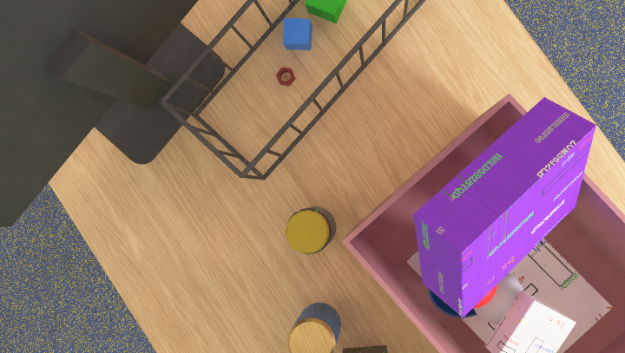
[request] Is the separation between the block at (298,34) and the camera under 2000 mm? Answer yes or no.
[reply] yes
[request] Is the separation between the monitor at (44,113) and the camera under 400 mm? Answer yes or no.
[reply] no
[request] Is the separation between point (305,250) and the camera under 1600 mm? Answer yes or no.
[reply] yes
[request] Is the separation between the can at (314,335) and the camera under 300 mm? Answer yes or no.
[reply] no
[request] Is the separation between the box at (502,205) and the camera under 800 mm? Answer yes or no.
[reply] yes
